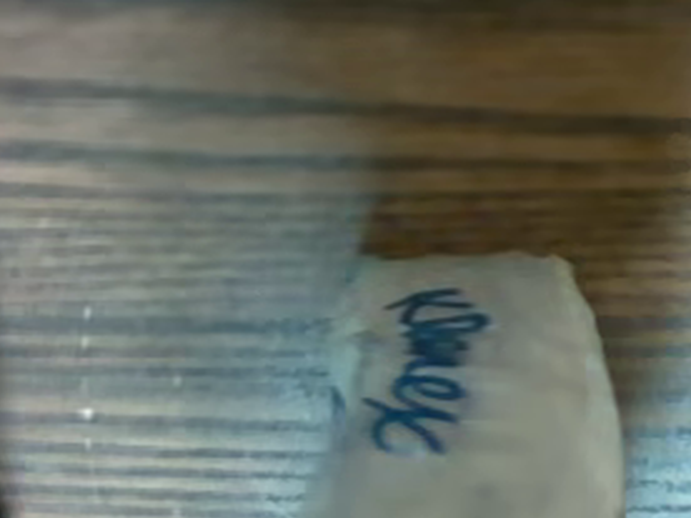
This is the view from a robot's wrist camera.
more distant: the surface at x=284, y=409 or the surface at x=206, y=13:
the surface at x=284, y=409
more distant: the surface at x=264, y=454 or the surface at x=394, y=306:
the surface at x=264, y=454
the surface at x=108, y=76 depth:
0.082 meters
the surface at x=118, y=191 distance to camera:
0.088 meters
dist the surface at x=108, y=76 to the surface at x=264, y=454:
0.047 meters
